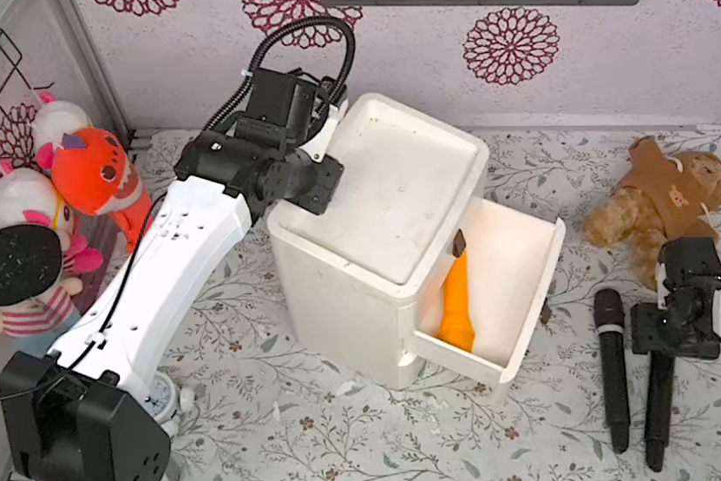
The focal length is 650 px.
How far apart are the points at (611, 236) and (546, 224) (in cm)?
12.1
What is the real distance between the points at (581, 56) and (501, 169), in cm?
24.8
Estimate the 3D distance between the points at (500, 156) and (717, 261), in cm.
49.4
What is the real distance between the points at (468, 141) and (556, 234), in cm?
18.4
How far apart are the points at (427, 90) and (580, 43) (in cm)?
28.8
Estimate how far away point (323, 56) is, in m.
1.16
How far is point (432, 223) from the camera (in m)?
0.80
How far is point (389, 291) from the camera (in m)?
0.73
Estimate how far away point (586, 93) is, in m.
1.23
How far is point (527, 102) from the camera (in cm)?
124.7
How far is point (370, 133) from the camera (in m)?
0.91
